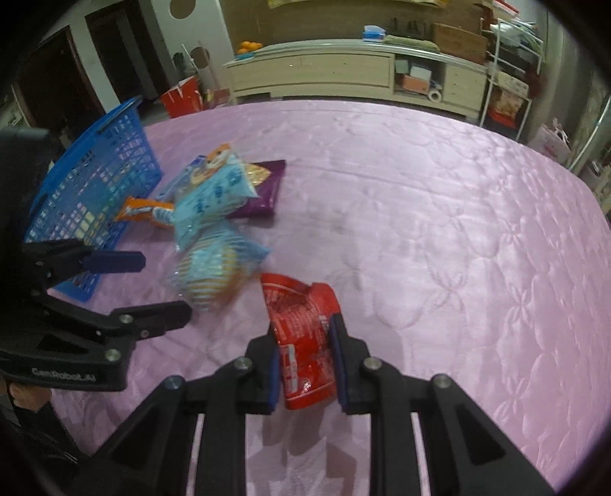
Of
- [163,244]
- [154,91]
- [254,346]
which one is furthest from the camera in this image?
[154,91]

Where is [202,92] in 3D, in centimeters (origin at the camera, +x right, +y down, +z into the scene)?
(-85.7, -135.3, 142.1)

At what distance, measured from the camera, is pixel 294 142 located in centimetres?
26.1

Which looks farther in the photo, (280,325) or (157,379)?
(157,379)

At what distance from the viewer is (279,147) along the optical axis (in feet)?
0.849

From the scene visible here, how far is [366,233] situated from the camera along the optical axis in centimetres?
17.7

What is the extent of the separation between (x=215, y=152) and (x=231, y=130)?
0.504ft

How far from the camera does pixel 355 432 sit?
0.106 metres

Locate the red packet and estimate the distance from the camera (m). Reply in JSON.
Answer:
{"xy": [301, 328], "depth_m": 0.104}

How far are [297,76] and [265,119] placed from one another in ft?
4.073

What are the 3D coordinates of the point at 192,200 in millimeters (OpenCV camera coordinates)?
(-97, -48, 177)

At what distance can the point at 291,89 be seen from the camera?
4.039 feet

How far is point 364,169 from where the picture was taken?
21.7cm

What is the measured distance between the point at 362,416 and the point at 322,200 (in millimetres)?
170

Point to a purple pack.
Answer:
[263, 191]

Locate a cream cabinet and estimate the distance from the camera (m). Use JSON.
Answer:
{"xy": [344, 72], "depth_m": 1.048}

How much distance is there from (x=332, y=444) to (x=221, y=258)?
0.141 meters

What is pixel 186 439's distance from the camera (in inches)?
1.98

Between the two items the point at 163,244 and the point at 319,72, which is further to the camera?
the point at 319,72

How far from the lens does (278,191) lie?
0.701 feet
